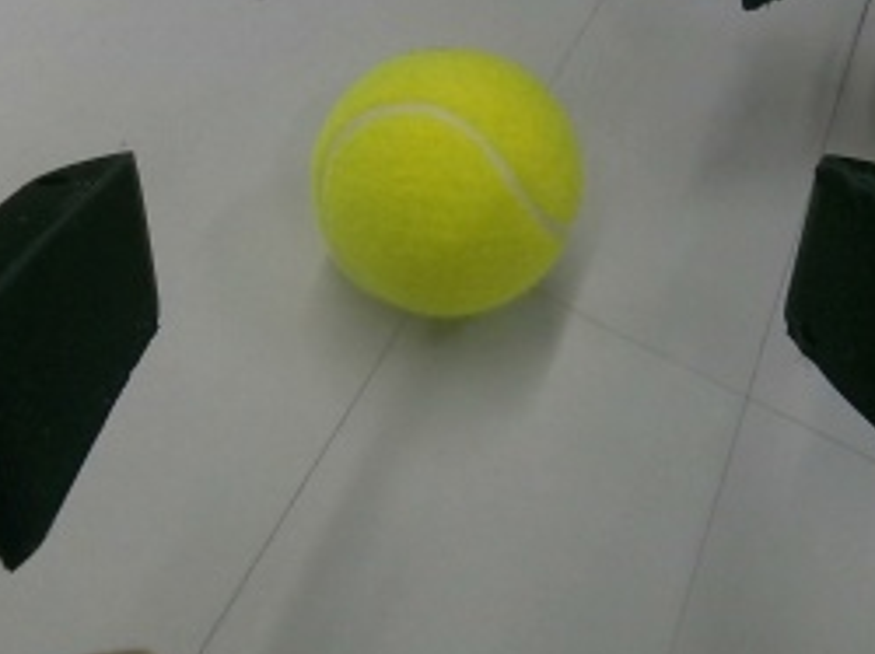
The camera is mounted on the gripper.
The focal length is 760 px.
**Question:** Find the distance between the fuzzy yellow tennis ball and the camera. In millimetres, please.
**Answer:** 164

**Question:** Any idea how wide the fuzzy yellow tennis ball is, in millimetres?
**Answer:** 63

